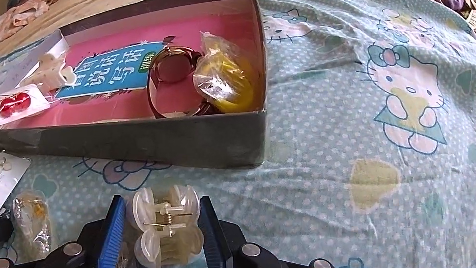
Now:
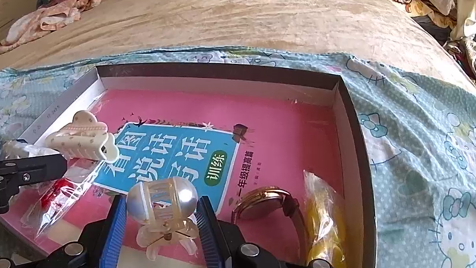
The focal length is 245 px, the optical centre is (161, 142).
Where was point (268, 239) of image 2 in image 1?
[187, 91]
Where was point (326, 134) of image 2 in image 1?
[242, 28]
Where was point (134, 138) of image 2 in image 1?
[89, 64]
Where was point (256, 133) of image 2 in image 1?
[182, 38]
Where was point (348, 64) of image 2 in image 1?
out of view
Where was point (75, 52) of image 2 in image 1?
[45, 31]
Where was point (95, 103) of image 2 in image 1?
[61, 56]
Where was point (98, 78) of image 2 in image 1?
[62, 37]
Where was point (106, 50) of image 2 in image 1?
[70, 22]
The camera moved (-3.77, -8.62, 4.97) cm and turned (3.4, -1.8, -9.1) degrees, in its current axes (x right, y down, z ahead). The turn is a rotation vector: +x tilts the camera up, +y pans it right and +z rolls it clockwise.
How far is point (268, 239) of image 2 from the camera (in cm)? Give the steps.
In image 1: (187, 91)
Lens distortion: too large to triangulate
Depth ≈ 13.7 cm
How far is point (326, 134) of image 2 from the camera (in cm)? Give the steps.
In image 1: (242, 28)
Lens distortion: too large to triangulate
Depth ≈ 18.6 cm
